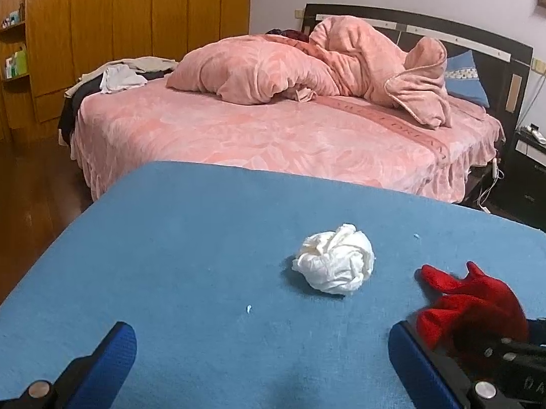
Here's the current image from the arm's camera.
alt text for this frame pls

A gripper's view of a bedroom, with small items on a blue surface in front of a bed.

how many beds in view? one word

One

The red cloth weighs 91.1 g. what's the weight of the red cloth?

The red cloth weighs 91.1 g.

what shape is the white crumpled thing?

It's roughly round, like a ball.

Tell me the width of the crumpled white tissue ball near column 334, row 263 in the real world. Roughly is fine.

51 mm

